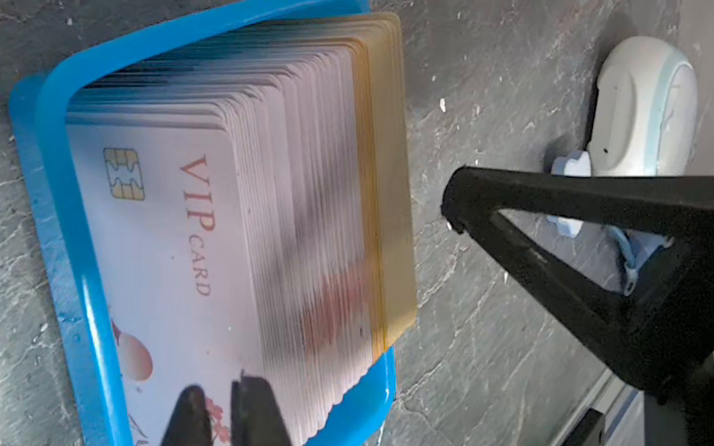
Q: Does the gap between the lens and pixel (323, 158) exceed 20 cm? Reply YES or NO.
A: NO
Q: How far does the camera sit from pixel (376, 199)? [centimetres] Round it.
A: 16 cm
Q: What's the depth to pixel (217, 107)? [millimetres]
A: 111 mm
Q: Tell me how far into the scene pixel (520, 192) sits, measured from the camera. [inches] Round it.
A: 7 in
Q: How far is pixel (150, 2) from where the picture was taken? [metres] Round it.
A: 0.14 m
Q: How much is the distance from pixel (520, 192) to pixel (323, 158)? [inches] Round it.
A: 3 in
